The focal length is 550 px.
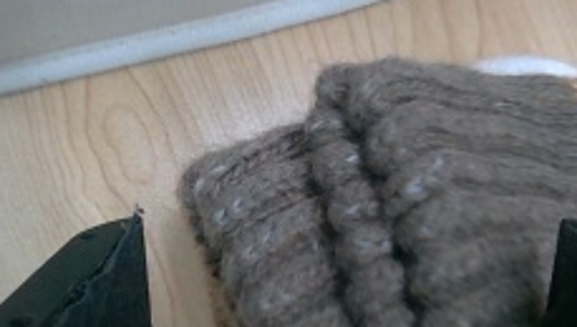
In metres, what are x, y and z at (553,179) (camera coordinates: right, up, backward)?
(0.055, -0.004, -0.113)

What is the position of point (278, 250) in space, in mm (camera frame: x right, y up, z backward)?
(-2, -15, -92)

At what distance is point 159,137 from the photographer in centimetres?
16.7

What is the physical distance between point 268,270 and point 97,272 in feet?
0.088

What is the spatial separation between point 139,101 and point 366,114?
98mm

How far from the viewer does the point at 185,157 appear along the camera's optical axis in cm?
16.7

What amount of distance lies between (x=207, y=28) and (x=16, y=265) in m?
0.088

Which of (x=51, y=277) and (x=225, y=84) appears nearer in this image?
(x=51, y=277)

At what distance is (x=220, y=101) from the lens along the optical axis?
0.174 metres

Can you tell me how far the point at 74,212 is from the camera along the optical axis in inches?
6.18

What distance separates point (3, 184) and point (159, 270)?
0.050 m

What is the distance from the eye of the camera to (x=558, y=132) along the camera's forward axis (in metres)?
0.116

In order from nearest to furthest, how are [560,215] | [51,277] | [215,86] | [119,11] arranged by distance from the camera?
[51,277] → [560,215] → [119,11] → [215,86]

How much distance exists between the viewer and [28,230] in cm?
15.3

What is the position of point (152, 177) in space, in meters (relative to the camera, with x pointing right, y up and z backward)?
(-0.040, -0.004, -0.164)

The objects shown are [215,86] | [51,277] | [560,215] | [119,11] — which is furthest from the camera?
[215,86]

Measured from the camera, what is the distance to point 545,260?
0.087 m

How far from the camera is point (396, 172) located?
8.6 cm

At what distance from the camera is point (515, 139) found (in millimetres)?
107

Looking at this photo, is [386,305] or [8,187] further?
[8,187]

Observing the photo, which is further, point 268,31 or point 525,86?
point 268,31

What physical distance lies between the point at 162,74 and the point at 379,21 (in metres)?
0.075
